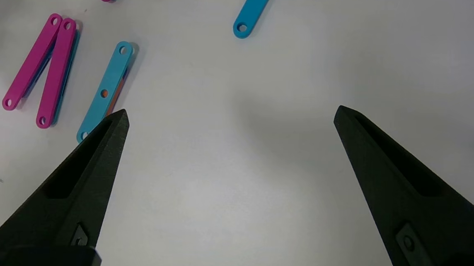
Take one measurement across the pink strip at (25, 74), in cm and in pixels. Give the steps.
Real size ≈ 13.0 cm
Endpoints: (6, 110), (59, 15)
Size in pixels = √((59 - 6)² + (110 - 15)²) = 109 px
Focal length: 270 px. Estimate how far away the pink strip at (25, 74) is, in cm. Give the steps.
Distance = focal length × real size / size in pixels = 270 × 13.0 / 109 = 32.2 cm
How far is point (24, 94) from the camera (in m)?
0.325
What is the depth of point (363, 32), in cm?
23.7
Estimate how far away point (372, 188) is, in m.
0.093
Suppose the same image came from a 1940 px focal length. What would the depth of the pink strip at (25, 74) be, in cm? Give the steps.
Distance = focal length × real size / size in pixels = 1940 × 13.0 / 109 = 231.4 cm
